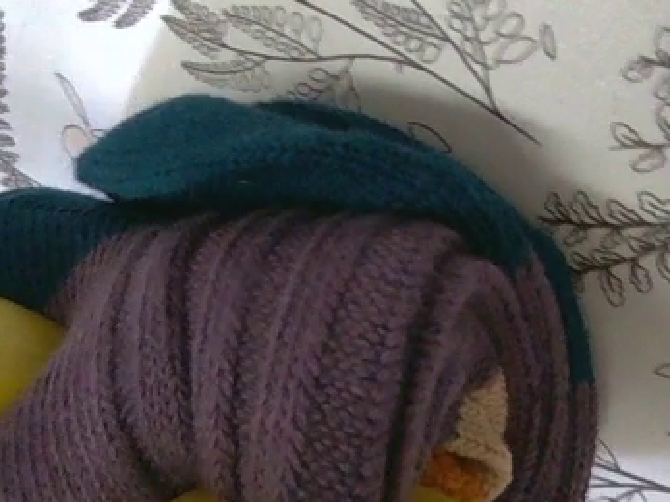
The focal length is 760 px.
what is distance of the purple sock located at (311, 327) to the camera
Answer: 0.073 m
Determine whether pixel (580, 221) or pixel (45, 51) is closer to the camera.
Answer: pixel (580, 221)
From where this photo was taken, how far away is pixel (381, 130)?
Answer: 0.103 m
